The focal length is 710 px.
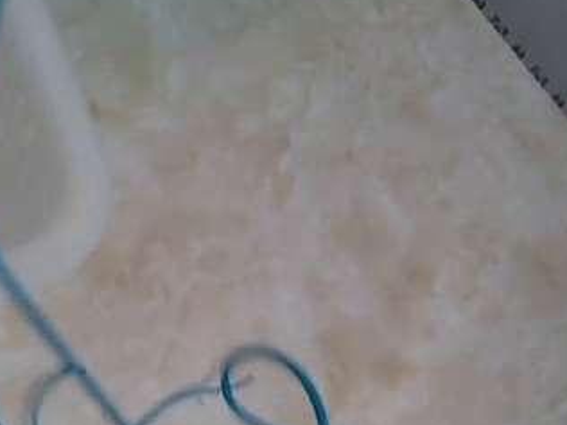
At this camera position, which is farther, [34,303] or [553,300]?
[553,300]

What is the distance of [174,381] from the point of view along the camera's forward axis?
0.314 metres

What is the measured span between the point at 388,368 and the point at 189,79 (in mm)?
195

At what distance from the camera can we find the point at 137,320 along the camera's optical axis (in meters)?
0.316

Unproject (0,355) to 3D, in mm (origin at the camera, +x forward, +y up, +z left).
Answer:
(274, -58, 115)

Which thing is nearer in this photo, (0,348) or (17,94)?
(17,94)

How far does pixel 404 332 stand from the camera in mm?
410

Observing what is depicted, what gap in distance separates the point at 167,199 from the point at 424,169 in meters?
0.200

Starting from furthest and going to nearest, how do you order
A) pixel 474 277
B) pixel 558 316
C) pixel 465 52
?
1. pixel 465 52
2. pixel 558 316
3. pixel 474 277

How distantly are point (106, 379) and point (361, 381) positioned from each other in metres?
0.143

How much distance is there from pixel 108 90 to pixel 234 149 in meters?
0.076

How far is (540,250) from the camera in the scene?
52.2 centimetres

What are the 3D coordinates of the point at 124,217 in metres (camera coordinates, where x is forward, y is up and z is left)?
(0.336, -0.003, 0.077)

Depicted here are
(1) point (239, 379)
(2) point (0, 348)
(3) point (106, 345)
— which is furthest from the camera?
(1) point (239, 379)

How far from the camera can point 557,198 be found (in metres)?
0.564

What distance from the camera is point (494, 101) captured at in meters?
0.573

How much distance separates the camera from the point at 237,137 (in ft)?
1.319

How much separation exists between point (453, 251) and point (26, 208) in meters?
0.316

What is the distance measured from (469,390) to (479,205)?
14.0 cm

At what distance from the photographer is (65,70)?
0.732 feet

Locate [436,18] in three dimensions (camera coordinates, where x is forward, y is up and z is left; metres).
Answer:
(0.577, 0.149, -0.117)

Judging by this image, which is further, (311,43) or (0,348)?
(311,43)

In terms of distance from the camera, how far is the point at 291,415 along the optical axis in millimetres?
341
